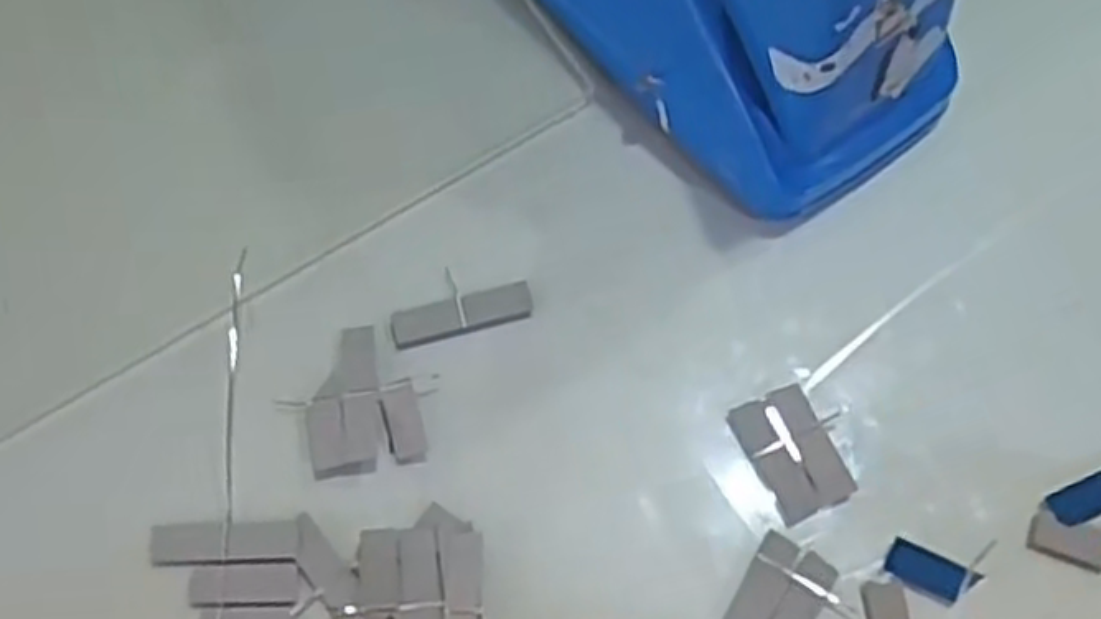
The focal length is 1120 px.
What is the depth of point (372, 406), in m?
0.299
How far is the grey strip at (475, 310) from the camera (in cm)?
30.9
